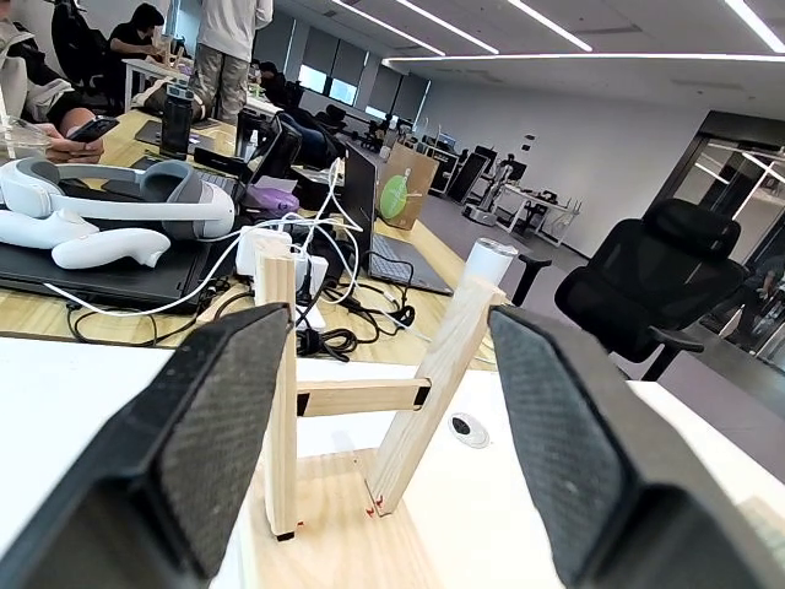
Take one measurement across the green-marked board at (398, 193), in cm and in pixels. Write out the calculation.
Actual size ~ 25.6 cm
Edges: (387, 222), (416, 153)
Size in the image = sqrt((416 - 387)**2 + (222 - 153)**2) = 75 px
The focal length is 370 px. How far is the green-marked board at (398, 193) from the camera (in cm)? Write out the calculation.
Distance from the camera = focal length * actual size / size in the image = 370 * 25.6 / 75 = 126.3 cm
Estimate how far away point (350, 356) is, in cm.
56.6
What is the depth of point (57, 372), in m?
0.357
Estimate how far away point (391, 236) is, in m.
1.252
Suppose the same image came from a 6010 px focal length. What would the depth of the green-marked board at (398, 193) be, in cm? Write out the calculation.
Distance from the camera = focal length * actual size / size in the image = 6010 * 25.6 / 75 = 2051.4 cm
